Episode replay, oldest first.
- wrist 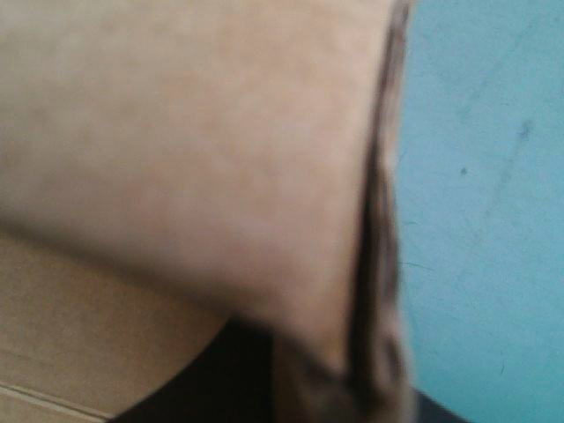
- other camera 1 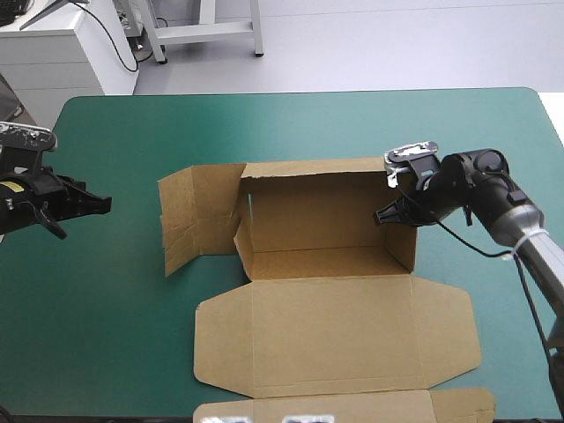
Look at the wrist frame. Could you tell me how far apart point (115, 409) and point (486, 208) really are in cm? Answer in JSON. {"answer_cm": 21.0}
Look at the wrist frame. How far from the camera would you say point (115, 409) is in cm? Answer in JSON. {"answer_cm": 21.8}
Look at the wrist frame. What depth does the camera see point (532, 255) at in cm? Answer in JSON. {"answer_cm": 21.8}
